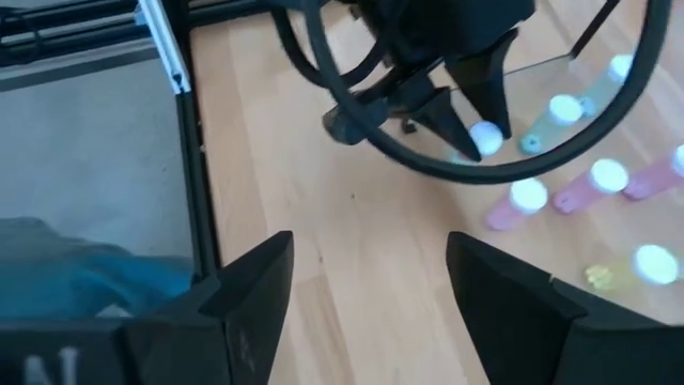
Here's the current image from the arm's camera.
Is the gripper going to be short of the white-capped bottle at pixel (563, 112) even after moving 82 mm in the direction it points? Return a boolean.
true
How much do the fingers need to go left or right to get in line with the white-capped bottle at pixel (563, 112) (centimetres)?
17.2 right
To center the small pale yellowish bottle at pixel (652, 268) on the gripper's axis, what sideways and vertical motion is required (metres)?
0.198 right, 0.074 down
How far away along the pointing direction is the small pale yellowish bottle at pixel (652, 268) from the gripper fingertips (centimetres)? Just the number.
10.3
